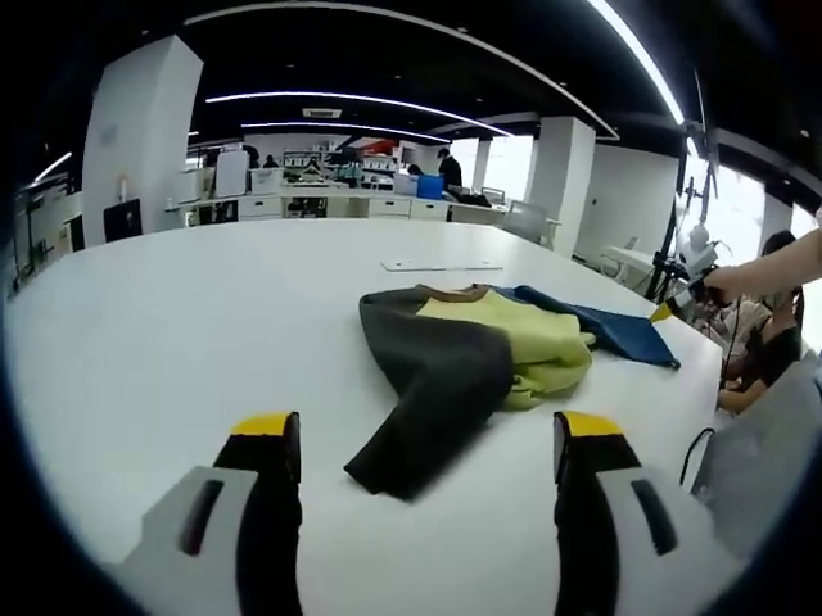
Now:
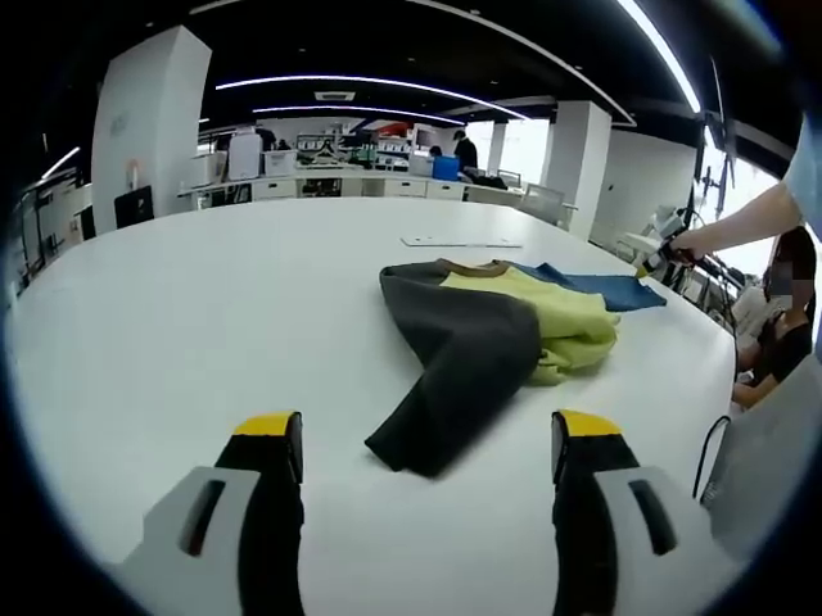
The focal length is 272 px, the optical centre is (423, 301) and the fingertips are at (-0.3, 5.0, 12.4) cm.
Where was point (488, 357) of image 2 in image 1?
[461, 385]
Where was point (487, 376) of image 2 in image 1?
[461, 403]
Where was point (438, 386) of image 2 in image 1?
[413, 414]
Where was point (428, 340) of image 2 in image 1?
[403, 370]
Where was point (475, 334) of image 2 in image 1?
[448, 363]
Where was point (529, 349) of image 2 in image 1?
[502, 376]
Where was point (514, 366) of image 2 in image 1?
[487, 392]
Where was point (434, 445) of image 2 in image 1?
[410, 470]
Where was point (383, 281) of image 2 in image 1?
[362, 309]
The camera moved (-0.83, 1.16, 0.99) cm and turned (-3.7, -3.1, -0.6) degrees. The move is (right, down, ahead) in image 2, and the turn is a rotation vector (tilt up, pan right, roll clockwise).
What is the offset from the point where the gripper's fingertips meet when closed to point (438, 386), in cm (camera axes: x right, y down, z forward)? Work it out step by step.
Match in image 1: (413, 414)
Lens distortion: too large to triangulate
Depth ≈ 16.6 cm
Right of the camera ≈ 1.0 cm
Down from the camera ≈ 5.4 cm
From the fingertips = (right, down, depth) - fingertips = (1.0, 5.4, 16.6) - (-0.3, 5.0, 12.4) = (1.3, 0.4, 4.2) cm
Is that point where the fingertips would close? no
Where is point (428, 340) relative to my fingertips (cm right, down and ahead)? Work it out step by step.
Match in image 1: (403, 370)
Lens distortion: small
Without the rotation = (403, 370) rotated by (3.7, 3.1, 0.6) degrees = (417, 351)
Parallax in x = 417 - 428 = -11 px
Pixels from centre = 417 - 423 = -6 px
Depth = (focal length * move right - pixels from centre * move ahead) / parallax = (272 * (-0.83) - (-6) * 0.99) / (-11) = (-225.76 - (-5.94)) / (-11) = -219.82 / (-11) = 20.0 cm
Right of the camera = (x - centre x) * depth / focal length = (428 - 423) * 20.0 / 272 = 0.4 cm
Down from the camera = (y - centre y) * depth / focal length = (340 - 301) * 20.0 / 272 = 2.9 cm
From the fingertips = (right, down, depth) - fingertips = (0.4, 2.9, 20.0) - (-0.3, 5.0, 12.4) = (0.7, -2.1, 7.6) cm
Is that point where the fingertips would close? no
